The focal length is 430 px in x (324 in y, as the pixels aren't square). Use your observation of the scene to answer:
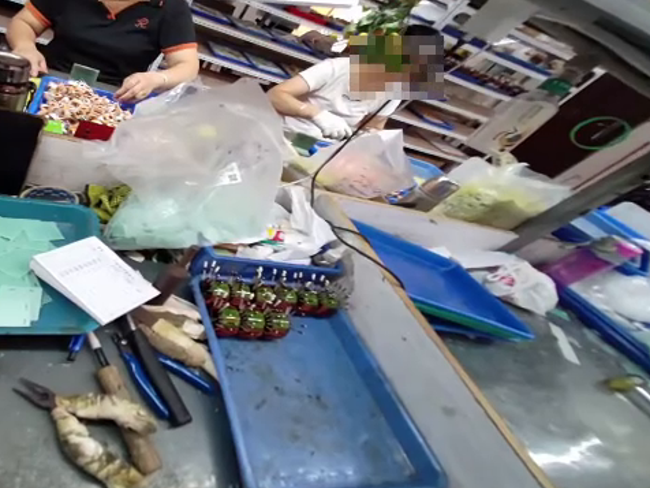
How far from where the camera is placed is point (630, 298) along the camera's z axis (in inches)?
54.75

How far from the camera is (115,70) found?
1044 mm

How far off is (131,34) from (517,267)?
1205 millimetres

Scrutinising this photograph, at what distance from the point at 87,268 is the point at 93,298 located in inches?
2.17

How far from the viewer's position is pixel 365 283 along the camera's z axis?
0.728m

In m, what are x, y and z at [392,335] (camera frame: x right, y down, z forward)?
(0.076, 0.160, 0.686)

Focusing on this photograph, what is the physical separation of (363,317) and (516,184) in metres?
0.649

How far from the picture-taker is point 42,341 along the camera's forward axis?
417mm

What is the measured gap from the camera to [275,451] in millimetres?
508

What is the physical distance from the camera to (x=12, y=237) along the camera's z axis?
0.451m

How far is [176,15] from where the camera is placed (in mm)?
1026

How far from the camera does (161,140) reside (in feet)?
1.684

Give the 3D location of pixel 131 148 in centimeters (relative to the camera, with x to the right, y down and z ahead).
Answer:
(-23.8, -15.9, 49.6)

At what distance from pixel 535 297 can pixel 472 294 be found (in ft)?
0.725

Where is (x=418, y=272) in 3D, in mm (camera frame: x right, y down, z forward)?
(165, 68, 1001)

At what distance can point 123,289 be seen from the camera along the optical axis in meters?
0.468
